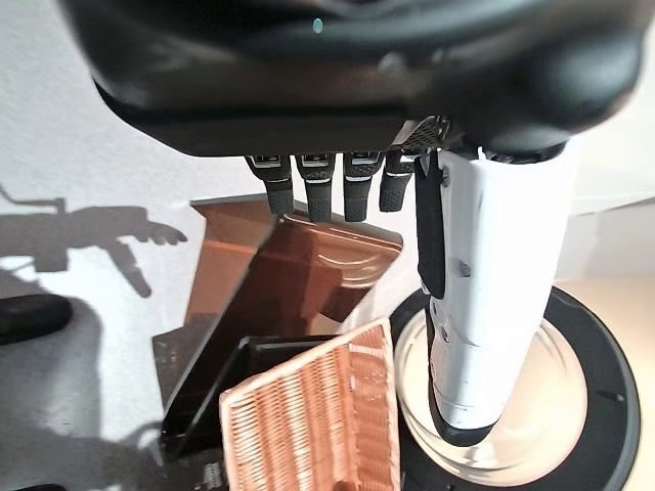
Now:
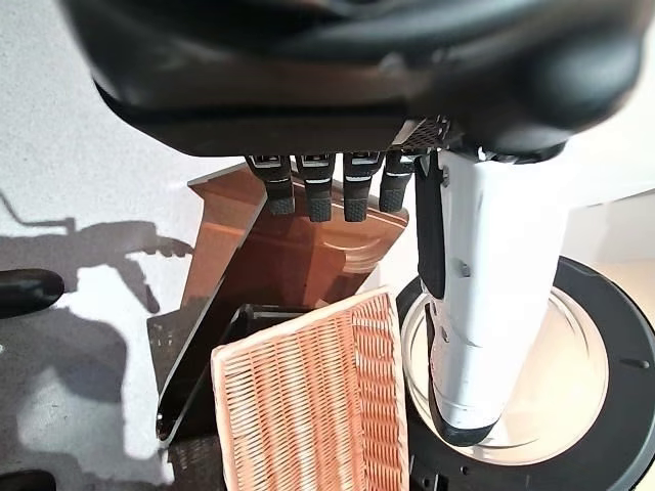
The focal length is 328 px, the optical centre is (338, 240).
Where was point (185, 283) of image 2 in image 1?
[188, 302]
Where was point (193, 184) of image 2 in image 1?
[195, 204]
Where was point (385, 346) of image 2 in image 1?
[379, 372]
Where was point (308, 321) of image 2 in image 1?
[309, 359]
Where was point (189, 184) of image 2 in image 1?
[191, 204]
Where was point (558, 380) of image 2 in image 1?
[540, 407]
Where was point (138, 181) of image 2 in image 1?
[143, 203]
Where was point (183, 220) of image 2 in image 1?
[186, 239]
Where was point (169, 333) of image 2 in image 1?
[173, 350]
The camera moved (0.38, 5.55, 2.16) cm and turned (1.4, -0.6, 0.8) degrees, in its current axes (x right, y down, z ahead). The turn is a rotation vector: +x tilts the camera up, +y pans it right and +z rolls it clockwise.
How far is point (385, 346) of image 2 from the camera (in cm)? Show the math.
Same point in image 1: (379, 372)
Lens distortion: small
Corrected for the turn = (379, 372) rotated by (-1.4, 0.6, -0.8) degrees = (385, 381)
Disparity in y = 381 - 346 = 35 px
Pixels from centre = 381 - 240 = 141 px
Depth = (focal length * move down - pixels from centre * move ahead) / disparity = (328 * 5.55 - 141 * 2.16) / 35 = (1820.4 - 304.56) / 35 = 1515.84 / 35 = 43.3 cm
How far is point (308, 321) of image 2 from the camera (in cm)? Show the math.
Same point in image 1: (309, 359)
Lens distortion: small
Corrected for the turn = (309, 359) rotated by (-1.4, 0.6, -0.8) degrees = (314, 368)
Disparity in y = 368 - 321 = 47 px
Pixels from centre = 368 - 240 = 128 px
Depth = (focal length * move down - pixels from centre * move ahead) / disparity = (328 * 5.55 - 128 * 2.16) / 47 = (1820.4 - 276.48) / 47 = 1543.92 / 47 = 32.8 cm
